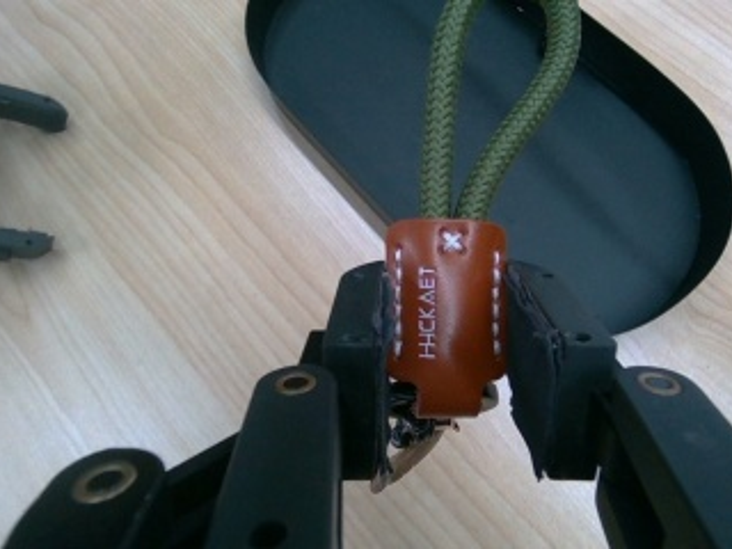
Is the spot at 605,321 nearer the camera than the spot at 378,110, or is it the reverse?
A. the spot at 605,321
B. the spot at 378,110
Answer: A
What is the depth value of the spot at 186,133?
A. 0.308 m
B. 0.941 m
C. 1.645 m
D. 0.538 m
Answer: A
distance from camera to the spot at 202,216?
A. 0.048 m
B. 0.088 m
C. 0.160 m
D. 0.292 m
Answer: D
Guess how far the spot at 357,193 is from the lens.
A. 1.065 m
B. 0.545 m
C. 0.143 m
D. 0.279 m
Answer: D
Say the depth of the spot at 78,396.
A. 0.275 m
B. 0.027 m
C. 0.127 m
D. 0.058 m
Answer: A
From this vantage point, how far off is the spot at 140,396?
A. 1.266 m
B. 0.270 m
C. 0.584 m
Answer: B
